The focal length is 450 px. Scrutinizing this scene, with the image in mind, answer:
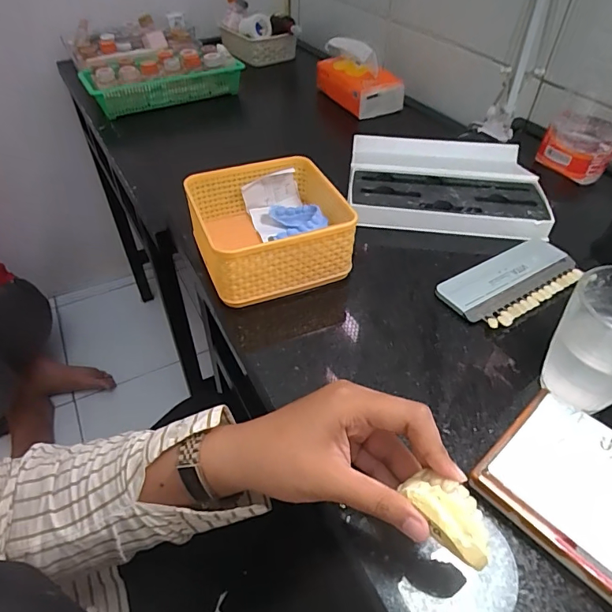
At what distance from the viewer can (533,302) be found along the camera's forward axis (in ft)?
1.30

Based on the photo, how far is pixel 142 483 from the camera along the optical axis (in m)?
0.28

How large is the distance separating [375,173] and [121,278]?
3.767ft

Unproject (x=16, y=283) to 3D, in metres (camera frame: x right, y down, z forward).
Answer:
(-0.724, -0.056, 1.119)

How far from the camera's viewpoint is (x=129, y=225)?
4.266ft

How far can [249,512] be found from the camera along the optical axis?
0.937 feet

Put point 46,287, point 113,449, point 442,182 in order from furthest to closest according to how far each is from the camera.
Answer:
1. point 46,287
2. point 442,182
3. point 113,449

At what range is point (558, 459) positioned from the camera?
0.28 metres

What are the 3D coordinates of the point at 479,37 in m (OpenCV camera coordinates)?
(0.418, -0.645, 1.073)

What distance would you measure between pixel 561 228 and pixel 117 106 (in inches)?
31.33

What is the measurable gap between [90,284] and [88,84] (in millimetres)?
776

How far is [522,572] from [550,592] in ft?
0.05

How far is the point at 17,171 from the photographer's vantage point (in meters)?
1.20

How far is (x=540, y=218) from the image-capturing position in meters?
0.46

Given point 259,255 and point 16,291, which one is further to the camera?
point 16,291

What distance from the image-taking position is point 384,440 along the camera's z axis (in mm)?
276

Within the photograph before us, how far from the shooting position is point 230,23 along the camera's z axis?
43.19 inches

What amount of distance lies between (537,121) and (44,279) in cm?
139.4

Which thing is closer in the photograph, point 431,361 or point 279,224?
point 431,361

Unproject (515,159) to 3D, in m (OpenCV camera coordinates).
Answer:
(0.273, -0.191, 0.582)

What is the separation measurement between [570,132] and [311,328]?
1.511 feet

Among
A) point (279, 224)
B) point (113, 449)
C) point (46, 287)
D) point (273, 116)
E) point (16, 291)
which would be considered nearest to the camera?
point (113, 449)

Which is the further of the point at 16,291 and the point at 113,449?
the point at 16,291
